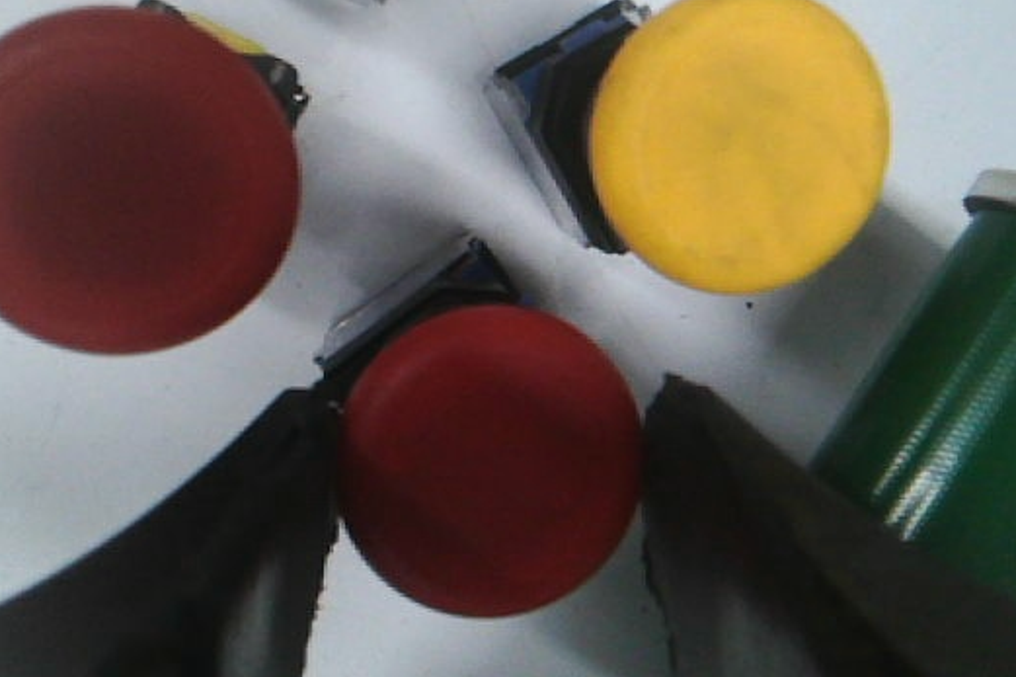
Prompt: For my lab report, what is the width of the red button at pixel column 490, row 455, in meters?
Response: Around 0.036 meters across.

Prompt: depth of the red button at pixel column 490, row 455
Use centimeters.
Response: I'd estimate 11.3 centimeters.

